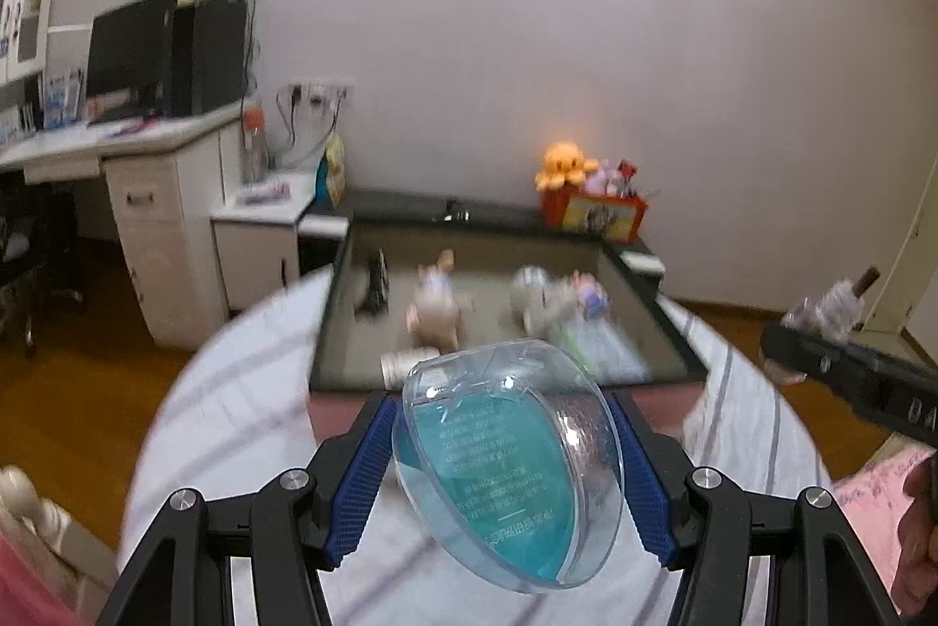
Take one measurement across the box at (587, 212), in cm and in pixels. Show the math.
Physical size ≈ 36.4 cm
Opposite edges: (540, 205), (641, 221)
Apparent size = sqrt((641 - 540)^2 + (221 - 205)^2) = 102 px
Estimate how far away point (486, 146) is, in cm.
139.3
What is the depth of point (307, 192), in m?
1.217
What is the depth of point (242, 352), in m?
0.279
